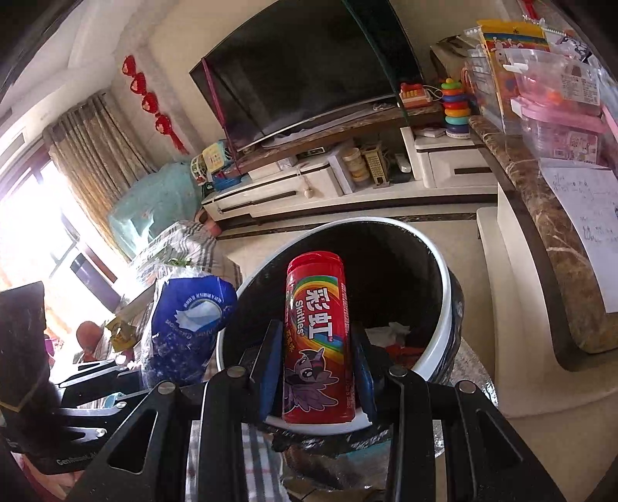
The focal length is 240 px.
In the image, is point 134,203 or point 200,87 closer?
point 200,87

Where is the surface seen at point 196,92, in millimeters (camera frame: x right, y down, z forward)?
(-903, -1322, 1312)

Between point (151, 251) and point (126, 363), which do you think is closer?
point (126, 363)

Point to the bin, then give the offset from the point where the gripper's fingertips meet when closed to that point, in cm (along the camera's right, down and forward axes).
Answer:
[444,309], offset (7.7, -1.0, -0.4)

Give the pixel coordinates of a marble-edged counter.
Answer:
(549, 239)

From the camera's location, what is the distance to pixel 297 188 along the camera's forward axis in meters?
1.220

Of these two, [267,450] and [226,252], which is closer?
[267,450]

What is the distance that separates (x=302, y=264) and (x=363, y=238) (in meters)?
0.135

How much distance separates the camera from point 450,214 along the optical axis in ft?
2.897

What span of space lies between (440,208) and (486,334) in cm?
61.6

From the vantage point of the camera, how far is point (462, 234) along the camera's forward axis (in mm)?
785

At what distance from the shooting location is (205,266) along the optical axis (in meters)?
0.402

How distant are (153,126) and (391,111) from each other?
2.224 meters

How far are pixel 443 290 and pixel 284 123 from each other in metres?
1.353

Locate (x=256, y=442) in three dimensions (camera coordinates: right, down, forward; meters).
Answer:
(-0.048, 0.150, 0.155)

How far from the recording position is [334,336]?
0.345ft

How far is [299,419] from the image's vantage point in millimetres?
87

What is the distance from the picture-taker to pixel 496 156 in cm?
33.3

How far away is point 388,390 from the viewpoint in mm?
71
